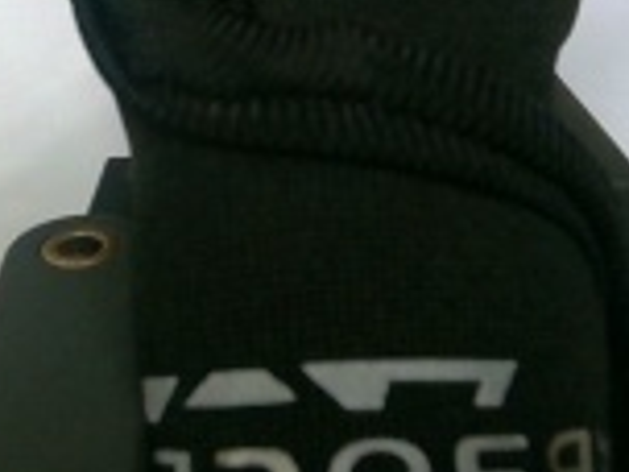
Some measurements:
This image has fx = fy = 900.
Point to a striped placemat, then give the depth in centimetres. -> I can't find the striped placemat in this picture.
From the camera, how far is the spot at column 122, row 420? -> 6.3 cm
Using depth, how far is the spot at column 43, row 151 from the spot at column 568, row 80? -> 14.7 cm
